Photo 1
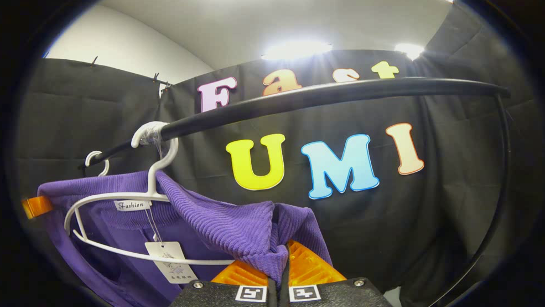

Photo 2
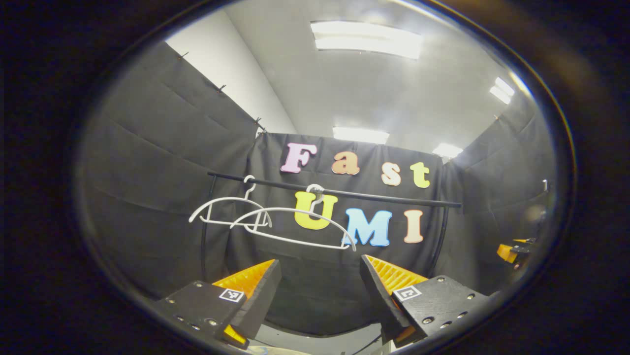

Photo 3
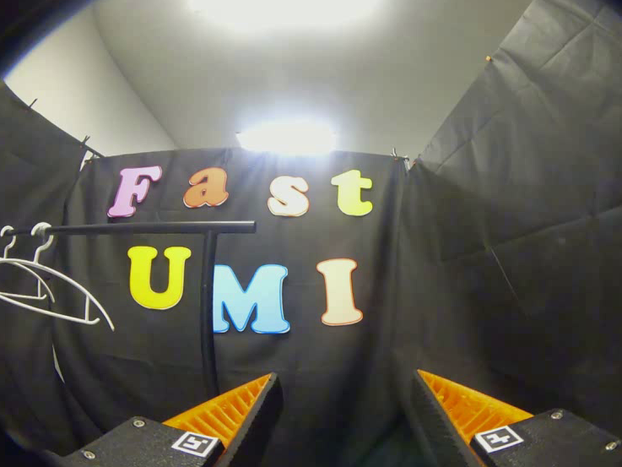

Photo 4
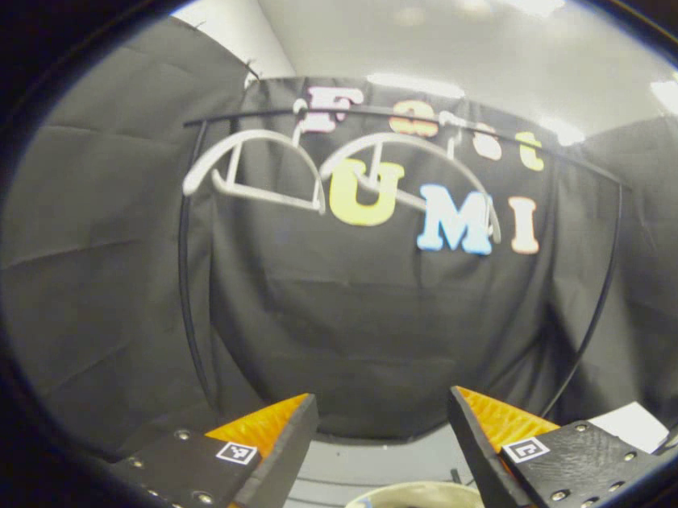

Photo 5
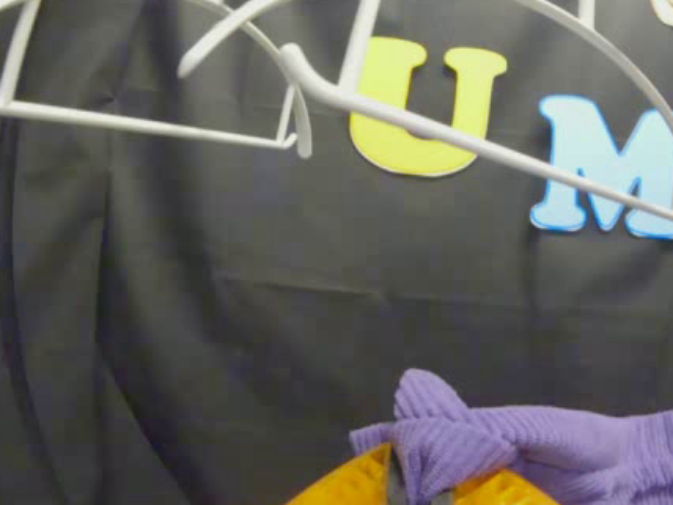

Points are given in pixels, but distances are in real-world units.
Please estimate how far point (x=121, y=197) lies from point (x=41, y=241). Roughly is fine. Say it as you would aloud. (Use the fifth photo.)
Eight inches

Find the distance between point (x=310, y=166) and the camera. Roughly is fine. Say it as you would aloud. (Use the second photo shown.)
Fifty-three inches

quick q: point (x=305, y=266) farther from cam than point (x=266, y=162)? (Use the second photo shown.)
No

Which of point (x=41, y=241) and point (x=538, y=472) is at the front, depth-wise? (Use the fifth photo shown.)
Point (x=538, y=472)

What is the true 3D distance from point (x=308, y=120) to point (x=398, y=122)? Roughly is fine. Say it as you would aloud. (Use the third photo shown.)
Thirty-nine inches

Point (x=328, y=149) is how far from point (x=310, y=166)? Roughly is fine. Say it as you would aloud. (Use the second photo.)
Ten inches

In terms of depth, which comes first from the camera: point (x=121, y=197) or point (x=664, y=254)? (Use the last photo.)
Point (x=664, y=254)

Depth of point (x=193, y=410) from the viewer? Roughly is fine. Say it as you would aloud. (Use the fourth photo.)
Thirty inches

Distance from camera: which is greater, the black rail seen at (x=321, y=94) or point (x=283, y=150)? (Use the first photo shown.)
Point (x=283, y=150)

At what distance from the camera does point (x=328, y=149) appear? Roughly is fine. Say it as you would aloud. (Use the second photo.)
Fifty-five inches

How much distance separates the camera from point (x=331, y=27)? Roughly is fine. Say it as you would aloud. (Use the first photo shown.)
Seventy inches

